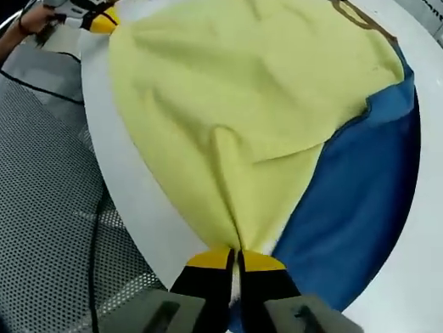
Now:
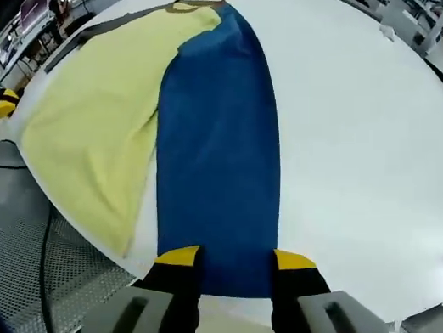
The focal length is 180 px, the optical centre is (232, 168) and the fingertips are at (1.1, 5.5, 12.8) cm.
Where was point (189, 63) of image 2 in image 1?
[367, 128]
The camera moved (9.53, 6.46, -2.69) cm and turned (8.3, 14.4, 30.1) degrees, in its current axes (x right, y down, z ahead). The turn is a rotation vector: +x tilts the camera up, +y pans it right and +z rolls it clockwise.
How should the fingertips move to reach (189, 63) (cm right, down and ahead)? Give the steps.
In image 1: (367, 128)
Lens distortion: too large to triangulate
Depth ≈ 16.0 cm
Right of the camera ≈ -4.5 cm
Down from the camera ≈ -11.0 cm
Offset = (right, down, depth) - fingertips = (-4.5, -11.0, 16.0) - (1.1, 5.5, 12.8) = (-5.6, -16.5, 3.2) cm
Between the fingers? no
